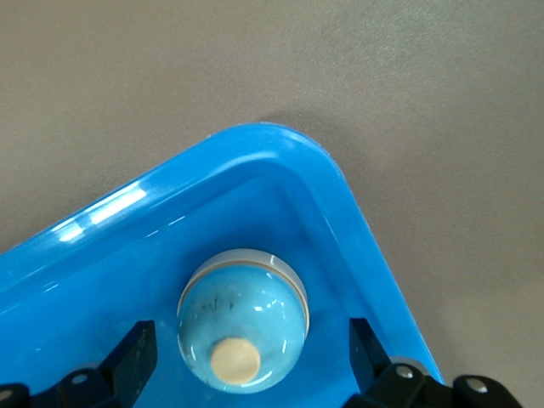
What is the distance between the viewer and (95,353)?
0.588ft

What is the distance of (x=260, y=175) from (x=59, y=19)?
11.5 cm

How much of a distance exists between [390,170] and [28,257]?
0.163 metres

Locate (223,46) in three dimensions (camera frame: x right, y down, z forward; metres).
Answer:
(-0.023, -0.072, 0.148)

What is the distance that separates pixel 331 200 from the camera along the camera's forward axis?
129 millimetres

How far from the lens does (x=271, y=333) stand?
136 millimetres

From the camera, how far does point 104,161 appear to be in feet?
0.526

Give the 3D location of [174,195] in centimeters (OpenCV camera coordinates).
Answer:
(-3.9, -0.4, 12.9)

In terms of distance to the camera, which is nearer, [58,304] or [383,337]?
[383,337]

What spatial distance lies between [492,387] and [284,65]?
14.1 cm

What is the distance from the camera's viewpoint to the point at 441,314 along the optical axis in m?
0.173

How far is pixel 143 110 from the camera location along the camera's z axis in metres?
0.155

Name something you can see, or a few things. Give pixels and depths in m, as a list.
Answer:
- unlifted pale-blue domed bell [242, 318]: 0.133 m

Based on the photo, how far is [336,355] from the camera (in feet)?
0.578

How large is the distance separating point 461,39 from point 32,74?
198mm

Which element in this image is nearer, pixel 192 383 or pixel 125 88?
pixel 125 88

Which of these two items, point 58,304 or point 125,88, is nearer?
point 125,88

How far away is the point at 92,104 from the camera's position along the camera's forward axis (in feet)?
0.508
